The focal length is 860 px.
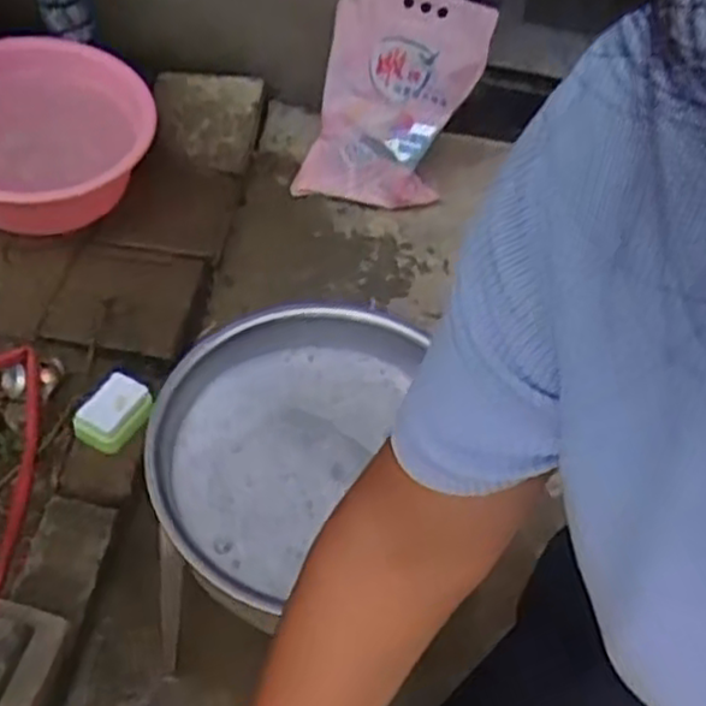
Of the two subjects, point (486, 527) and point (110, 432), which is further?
point (110, 432)

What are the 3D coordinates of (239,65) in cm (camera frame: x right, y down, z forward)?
(-24.6, -62.3, 188.1)

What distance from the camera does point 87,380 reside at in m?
1.497

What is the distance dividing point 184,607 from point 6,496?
339mm

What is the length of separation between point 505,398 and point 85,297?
1457mm

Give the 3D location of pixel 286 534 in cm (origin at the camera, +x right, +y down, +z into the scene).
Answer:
(-6.7, 18.3, 86.3)

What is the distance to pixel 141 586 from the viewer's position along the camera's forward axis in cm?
125.8

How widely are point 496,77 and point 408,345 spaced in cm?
119.1

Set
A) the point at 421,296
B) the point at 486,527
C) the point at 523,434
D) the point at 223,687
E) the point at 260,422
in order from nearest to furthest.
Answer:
1. the point at 523,434
2. the point at 486,527
3. the point at 260,422
4. the point at 223,687
5. the point at 421,296

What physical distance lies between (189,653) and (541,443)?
1.017 m

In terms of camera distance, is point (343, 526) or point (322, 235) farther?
point (322, 235)

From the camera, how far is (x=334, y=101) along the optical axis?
1.746 metres

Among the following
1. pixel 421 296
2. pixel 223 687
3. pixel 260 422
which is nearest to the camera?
pixel 260 422

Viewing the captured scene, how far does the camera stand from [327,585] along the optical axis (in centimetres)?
45.2

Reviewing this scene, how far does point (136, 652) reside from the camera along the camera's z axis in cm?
121.7

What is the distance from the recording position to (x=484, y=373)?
0.350 meters

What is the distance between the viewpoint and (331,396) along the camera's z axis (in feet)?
3.179

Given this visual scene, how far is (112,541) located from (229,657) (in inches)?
9.45

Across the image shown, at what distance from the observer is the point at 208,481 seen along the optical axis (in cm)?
89.1

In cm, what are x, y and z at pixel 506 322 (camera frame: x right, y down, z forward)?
(5.8, -1.1, 32.8)

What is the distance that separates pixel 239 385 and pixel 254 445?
0.069 metres

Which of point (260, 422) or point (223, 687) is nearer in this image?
point (260, 422)

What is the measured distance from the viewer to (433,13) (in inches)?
66.62
